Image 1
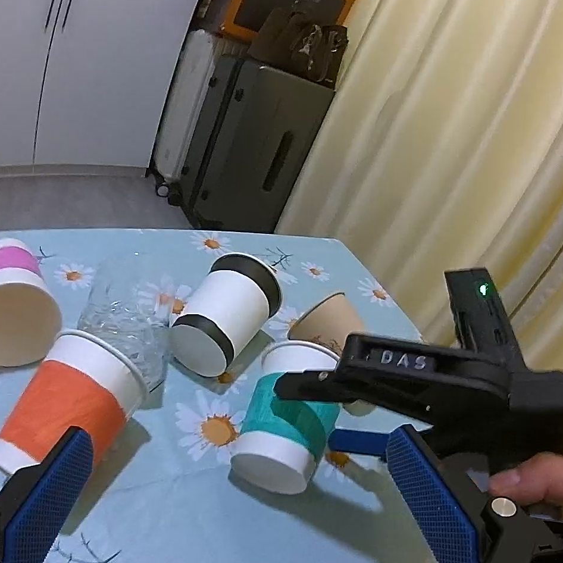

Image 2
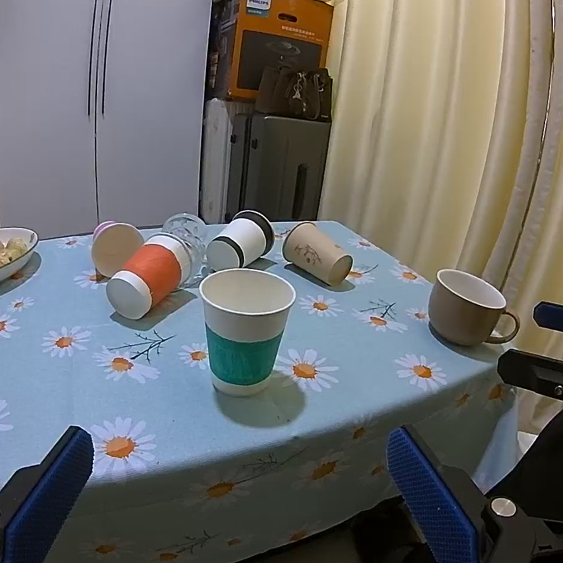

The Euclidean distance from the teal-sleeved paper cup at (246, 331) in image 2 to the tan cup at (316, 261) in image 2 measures 26.6 cm.
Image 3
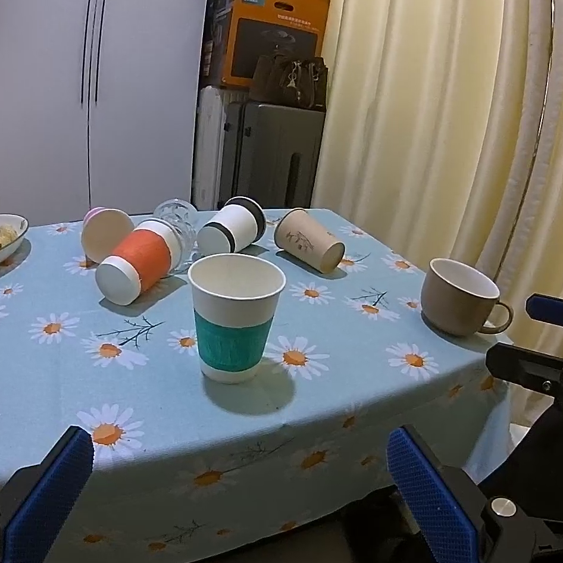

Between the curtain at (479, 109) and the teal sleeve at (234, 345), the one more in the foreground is the teal sleeve.
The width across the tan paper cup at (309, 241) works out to 6.1 cm.
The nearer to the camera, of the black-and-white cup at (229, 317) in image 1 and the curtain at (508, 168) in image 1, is the black-and-white cup.
